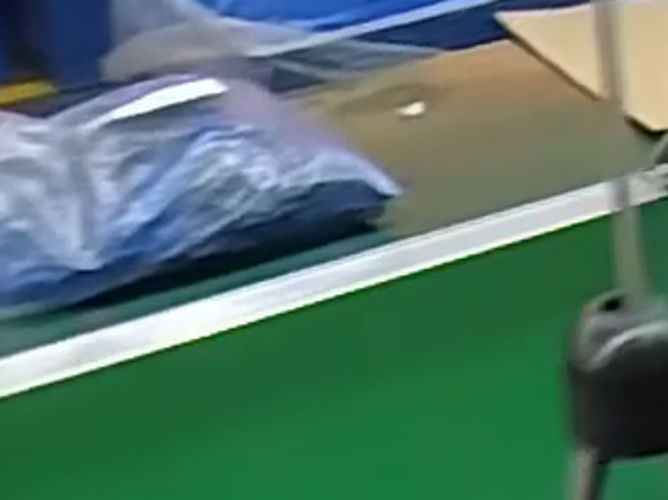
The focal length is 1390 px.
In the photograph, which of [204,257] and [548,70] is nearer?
[204,257]

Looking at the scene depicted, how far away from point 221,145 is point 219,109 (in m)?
0.067

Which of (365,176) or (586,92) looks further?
(586,92)

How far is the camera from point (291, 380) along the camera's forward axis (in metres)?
0.925

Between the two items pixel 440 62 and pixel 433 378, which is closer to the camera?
pixel 433 378

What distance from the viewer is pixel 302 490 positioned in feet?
3.021

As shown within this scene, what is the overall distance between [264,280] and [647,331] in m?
0.861

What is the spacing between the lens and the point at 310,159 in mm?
988

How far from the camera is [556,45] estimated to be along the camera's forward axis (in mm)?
1326

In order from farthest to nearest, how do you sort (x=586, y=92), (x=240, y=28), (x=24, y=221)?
(x=240, y=28), (x=586, y=92), (x=24, y=221)

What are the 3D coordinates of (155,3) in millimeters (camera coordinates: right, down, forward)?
(-193, -269, 1525)

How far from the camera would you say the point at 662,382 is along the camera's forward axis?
144mm

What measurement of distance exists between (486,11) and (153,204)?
0.592 metres

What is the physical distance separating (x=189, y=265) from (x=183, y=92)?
15.0cm

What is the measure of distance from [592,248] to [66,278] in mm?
358

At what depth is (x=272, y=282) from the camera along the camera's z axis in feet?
3.252

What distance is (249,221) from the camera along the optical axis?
37.95 inches

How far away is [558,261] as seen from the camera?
0.960 m

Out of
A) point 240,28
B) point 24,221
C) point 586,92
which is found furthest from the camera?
point 240,28

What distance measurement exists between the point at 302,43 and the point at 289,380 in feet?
1.780

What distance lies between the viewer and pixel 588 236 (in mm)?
974

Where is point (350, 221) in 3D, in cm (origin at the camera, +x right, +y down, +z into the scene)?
(1.2, -2.0, 99.3)

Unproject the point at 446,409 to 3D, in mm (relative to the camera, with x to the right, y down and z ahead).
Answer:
(76, 108, 943)
